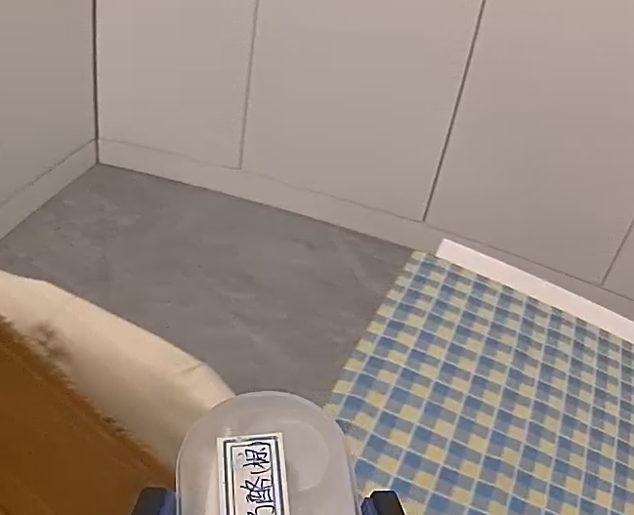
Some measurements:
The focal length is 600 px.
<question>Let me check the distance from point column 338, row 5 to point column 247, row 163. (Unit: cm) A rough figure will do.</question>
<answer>roughly 47 centimetres</answer>
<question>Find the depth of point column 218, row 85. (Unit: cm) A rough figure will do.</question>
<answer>That's 138 centimetres.</answer>
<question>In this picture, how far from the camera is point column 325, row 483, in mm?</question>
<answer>Roughly 112 millimetres from the viewpoint.</answer>
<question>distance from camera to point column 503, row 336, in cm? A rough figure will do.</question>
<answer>I'd estimate 55 centimetres.</answer>
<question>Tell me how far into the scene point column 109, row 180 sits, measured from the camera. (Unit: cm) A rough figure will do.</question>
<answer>153 centimetres, roughly.</answer>
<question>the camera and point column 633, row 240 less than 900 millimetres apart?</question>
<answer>no</answer>
